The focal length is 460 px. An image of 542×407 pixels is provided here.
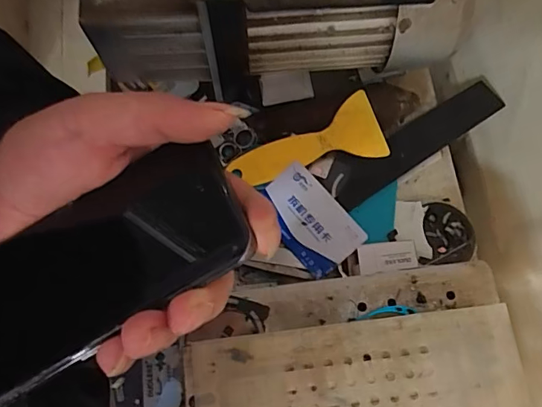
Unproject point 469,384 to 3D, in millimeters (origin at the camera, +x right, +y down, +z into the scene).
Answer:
(102, 93, 236)

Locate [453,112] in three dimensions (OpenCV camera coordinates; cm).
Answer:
(16.9, -8.4, 42.6)

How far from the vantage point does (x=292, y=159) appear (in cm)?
38.1

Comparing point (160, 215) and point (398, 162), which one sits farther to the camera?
point (398, 162)

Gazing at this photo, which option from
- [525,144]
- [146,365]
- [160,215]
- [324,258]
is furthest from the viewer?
[525,144]

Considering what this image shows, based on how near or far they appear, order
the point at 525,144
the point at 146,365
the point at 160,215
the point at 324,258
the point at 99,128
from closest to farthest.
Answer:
1. the point at 99,128
2. the point at 160,215
3. the point at 146,365
4. the point at 324,258
5. the point at 525,144

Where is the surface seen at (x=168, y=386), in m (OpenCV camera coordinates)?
(-0.062, 0.111, 0.278)

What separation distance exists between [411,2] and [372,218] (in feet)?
0.532

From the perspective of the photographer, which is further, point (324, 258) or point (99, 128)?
point (324, 258)

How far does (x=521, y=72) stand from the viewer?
40.3 centimetres

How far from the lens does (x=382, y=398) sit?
233mm

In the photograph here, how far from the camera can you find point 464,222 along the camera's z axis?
39.1 centimetres

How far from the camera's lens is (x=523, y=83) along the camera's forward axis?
0.402 m

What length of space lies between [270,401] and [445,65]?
428 mm

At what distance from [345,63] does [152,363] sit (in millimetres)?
258

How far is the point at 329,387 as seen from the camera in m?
0.234

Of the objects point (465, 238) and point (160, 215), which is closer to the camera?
point (160, 215)

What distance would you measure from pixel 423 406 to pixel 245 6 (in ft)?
0.853

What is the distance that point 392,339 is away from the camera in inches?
9.49

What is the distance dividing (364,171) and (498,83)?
0.162 m

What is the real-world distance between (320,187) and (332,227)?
0.115 ft

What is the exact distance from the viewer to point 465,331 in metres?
0.244

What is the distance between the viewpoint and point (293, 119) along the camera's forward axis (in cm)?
39.9
